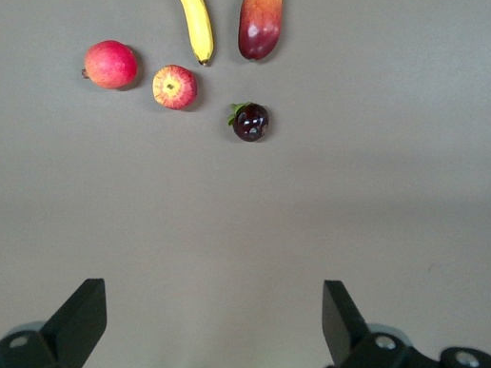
my fingertips and the small dark fruit at pixel (249, 118), less than 8 in apart? Answer yes or no.
no
Which gripper-frame move puts the fingers right at the red apple at pixel (175, 88)? In inches, please. No need to be exact. Number only. Count right and up and forward as positive.
[-3, +5, +16]
